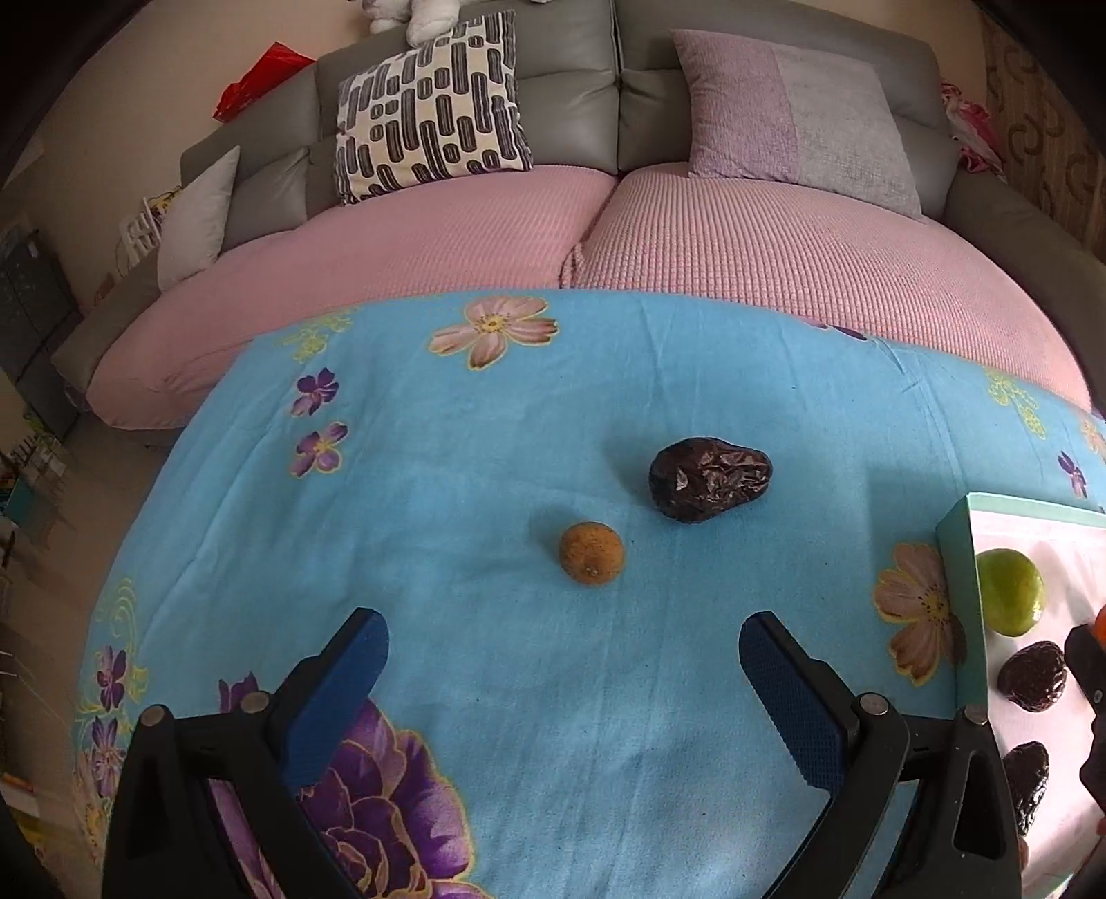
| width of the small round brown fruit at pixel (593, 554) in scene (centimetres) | 2.5 |
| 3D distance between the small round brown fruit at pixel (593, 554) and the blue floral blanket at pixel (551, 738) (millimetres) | 72 |
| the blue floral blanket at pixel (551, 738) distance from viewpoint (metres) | 0.136 |
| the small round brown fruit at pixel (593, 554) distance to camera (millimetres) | 161 |
